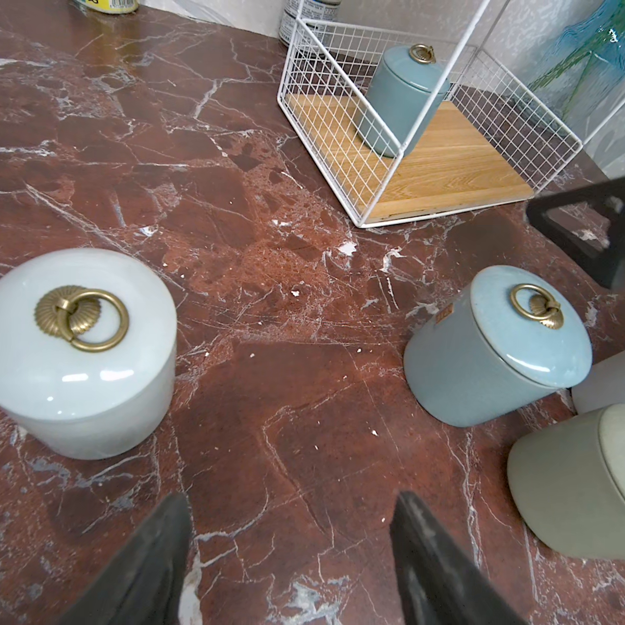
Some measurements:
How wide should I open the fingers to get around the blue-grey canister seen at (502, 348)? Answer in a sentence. The real width of the blue-grey canister seen at (502, 348) is roughly 7.7 centimetres.
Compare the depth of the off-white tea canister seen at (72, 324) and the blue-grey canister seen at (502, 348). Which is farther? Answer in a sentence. Between the off-white tea canister seen at (72, 324) and the blue-grey canister seen at (502, 348), the greater distance from the camera belongs to the blue-grey canister.
